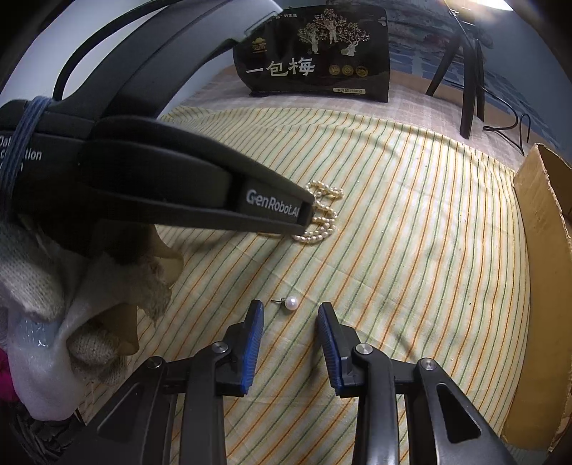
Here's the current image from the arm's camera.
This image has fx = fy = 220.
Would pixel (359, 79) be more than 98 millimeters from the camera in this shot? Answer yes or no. yes
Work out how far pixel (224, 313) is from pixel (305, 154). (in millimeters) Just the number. 159
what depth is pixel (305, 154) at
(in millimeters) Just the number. 201
